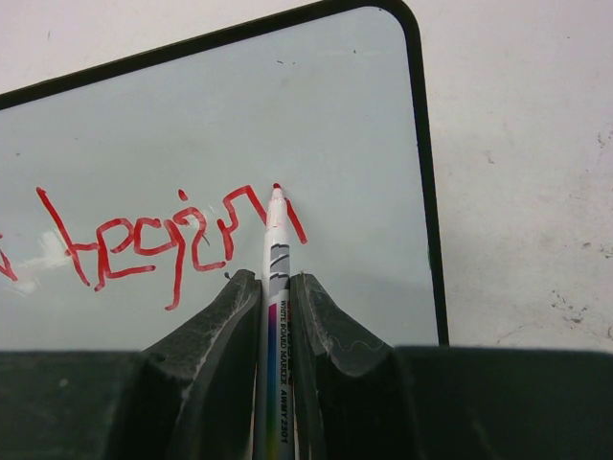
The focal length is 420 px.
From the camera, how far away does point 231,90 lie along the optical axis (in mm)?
167

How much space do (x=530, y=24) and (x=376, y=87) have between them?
0.941 feet

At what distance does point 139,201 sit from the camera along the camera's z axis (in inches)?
7.33

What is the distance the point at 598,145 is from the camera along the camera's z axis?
1.037 ft

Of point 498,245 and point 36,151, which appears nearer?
point 36,151

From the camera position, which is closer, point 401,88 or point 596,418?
point 596,418

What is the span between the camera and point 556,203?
0.997ft

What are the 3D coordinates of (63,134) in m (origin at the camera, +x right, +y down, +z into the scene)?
(-0.104, -0.041, 0.171)

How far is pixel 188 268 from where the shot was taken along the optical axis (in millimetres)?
203

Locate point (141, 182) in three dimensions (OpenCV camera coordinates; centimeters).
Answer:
(-7.4, -2.1, 18.2)

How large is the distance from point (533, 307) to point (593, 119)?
0.520ft

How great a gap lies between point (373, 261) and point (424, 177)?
1.84 inches

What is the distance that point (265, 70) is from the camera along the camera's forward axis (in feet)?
0.54

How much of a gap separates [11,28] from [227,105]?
505 millimetres

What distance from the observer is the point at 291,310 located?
12.4 cm

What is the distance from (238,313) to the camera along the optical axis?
0.10 metres

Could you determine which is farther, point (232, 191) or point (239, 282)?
point (232, 191)

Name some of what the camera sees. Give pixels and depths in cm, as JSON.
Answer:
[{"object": "marker", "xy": [275, 249], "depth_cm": 15.2}]
